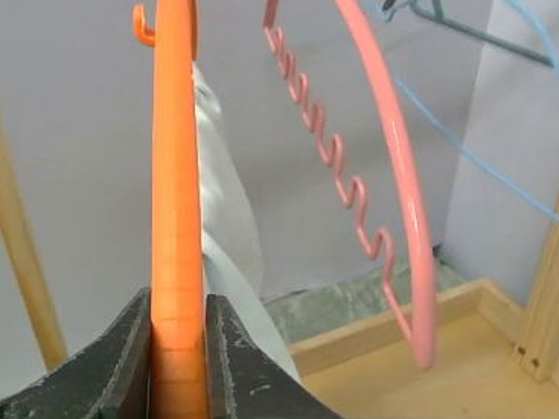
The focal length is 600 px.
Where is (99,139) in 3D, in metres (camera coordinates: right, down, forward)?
(-0.190, -0.074, 0.616)

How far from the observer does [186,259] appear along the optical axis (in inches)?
4.84

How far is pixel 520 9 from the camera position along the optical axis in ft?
2.413

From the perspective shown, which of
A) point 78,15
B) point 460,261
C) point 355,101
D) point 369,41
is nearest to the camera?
point 369,41

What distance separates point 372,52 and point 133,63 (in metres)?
0.339

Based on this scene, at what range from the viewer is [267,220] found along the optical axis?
0.794 metres

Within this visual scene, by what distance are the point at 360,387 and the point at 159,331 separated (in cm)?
64.9

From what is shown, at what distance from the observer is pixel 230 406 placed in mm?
77

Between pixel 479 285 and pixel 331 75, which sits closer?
pixel 331 75

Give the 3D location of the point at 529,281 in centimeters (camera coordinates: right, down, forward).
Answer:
(33.6, 9.8, 84.3)

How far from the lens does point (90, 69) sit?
574 mm

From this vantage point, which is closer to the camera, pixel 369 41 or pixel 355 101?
pixel 369 41

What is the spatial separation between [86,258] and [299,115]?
30.7cm

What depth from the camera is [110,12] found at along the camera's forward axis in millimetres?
558

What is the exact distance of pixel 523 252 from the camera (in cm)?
84.1

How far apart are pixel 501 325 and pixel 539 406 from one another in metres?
0.117

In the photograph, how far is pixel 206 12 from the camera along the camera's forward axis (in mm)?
611
